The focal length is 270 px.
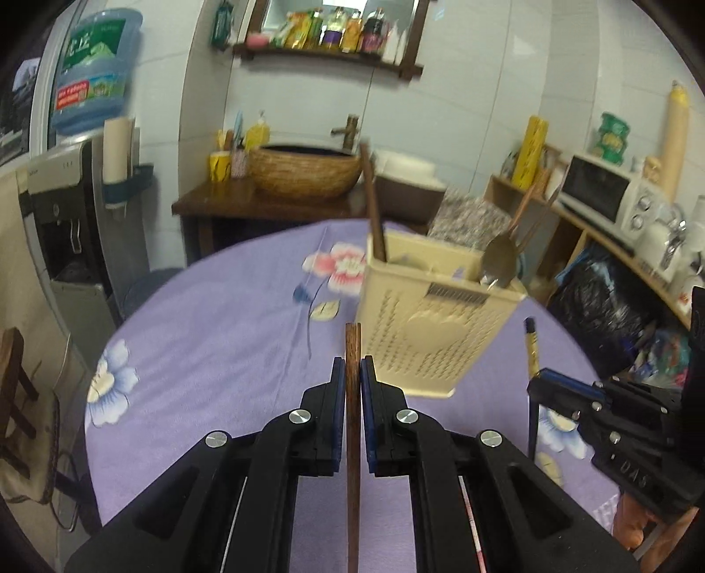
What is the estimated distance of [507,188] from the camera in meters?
1.180

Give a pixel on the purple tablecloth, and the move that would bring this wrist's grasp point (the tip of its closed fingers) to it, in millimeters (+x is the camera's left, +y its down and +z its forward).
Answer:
[212, 353], offset (162, 31, 145)

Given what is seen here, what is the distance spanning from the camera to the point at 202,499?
0.131ft

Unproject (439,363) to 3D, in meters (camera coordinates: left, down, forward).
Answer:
(-0.086, 0.068, 0.255)

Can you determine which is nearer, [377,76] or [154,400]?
[154,400]

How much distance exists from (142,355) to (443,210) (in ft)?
2.955

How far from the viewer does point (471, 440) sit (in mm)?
66

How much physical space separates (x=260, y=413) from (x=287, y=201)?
654mm

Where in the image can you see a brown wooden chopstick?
(353, 441)

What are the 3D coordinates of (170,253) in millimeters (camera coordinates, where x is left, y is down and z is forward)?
(649, -148, 794)

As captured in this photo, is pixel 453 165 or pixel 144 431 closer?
pixel 144 431

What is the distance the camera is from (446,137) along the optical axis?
1035 millimetres

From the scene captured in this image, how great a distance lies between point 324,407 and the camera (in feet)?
0.281

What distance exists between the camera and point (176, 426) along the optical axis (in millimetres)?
196

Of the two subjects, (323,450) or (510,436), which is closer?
(323,450)

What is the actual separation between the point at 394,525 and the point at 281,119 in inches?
48.92

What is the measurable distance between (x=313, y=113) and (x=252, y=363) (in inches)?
41.46

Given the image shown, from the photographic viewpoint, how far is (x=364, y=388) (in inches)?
3.82

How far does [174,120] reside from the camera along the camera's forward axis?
1.779ft
